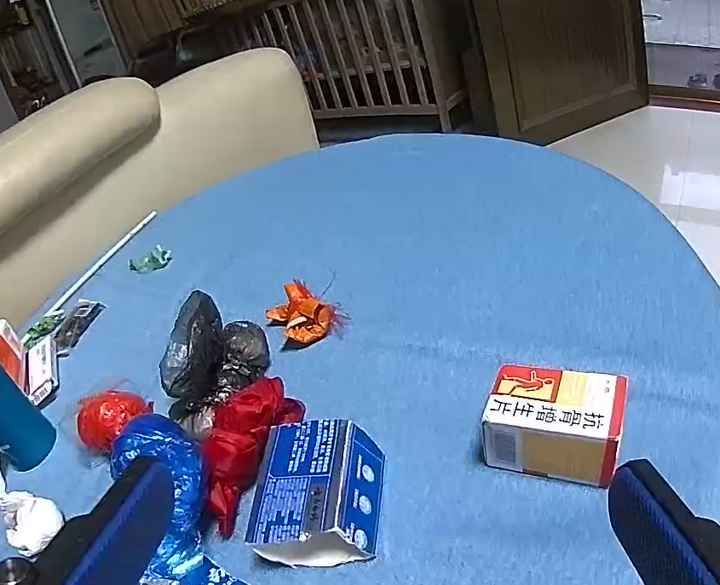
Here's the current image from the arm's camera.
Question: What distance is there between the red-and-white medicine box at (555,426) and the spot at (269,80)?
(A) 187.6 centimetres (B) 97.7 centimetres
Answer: (B) 97.7 centimetres

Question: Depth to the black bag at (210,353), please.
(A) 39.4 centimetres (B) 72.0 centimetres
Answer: (A) 39.4 centimetres

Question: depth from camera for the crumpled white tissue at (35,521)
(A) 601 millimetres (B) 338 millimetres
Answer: (B) 338 millimetres

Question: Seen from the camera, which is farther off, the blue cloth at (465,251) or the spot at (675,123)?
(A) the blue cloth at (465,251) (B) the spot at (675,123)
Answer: (B) the spot at (675,123)

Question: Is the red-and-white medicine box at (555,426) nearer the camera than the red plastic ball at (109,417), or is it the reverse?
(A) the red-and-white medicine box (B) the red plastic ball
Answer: (A) the red-and-white medicine box

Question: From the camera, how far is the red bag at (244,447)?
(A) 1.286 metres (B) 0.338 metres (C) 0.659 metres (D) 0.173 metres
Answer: (B) 0.338 metres

